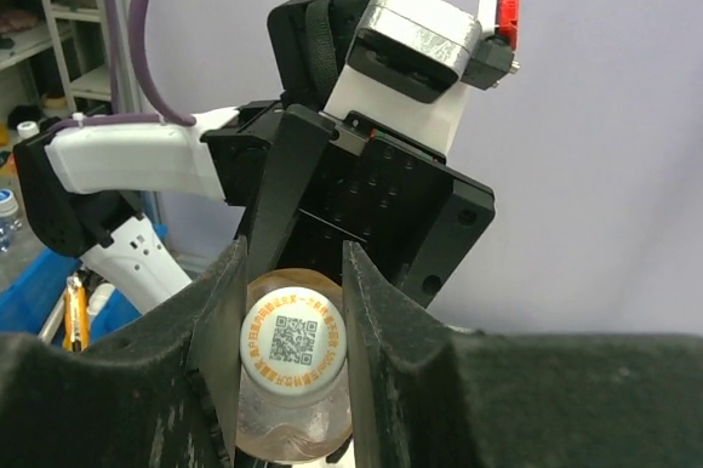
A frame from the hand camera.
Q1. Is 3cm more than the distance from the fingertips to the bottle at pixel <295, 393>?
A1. No

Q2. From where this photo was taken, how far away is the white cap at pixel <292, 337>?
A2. 12.4cm

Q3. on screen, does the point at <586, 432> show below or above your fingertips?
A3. Below

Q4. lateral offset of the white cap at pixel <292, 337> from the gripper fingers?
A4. Left by 0.1cm

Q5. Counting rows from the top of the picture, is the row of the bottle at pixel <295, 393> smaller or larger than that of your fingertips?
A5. Larger

